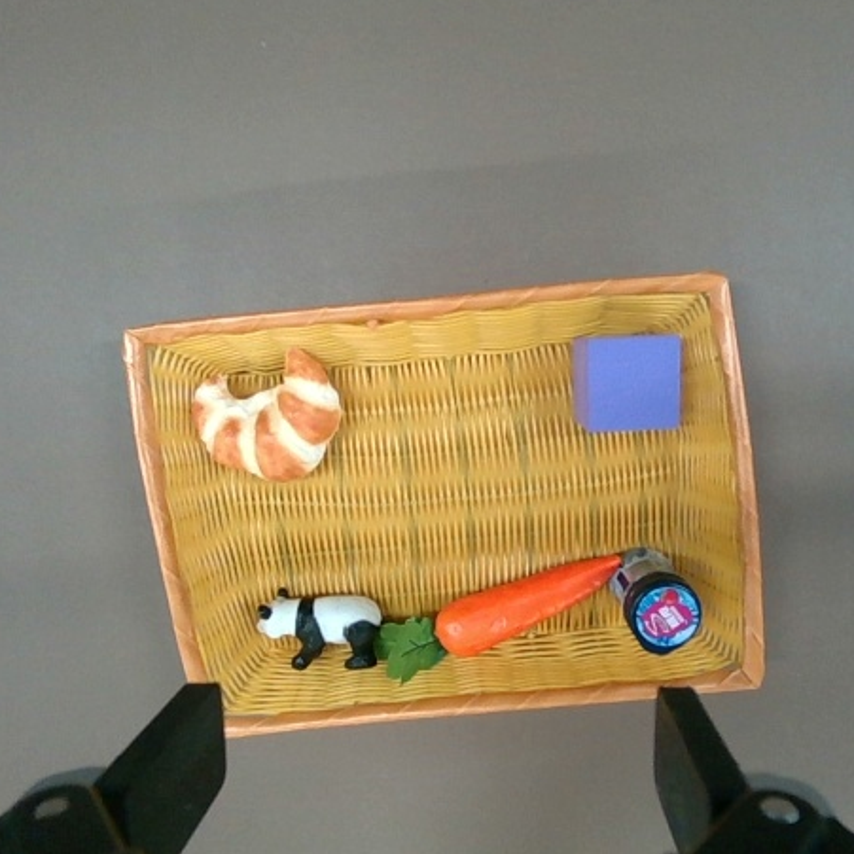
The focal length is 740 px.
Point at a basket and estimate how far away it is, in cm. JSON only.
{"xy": [461, 481], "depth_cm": 54.4}
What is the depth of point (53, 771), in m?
0.57
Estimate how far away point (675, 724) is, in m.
0.13
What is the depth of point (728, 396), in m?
0.48
